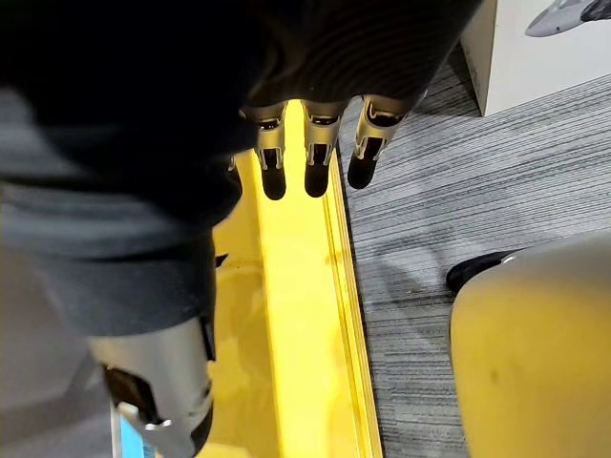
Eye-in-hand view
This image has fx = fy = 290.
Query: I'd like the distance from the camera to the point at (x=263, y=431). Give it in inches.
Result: Approx. 18.3 in
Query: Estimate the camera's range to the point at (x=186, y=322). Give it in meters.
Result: Approx. 0.060 m
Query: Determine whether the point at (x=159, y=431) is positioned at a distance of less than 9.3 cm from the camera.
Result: Yes
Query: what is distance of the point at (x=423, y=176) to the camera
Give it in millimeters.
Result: Approx. 565 mm
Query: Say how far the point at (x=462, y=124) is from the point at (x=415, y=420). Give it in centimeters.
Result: Approx. 56.1 cm
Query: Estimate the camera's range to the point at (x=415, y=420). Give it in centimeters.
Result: Approx. 54.1 cm
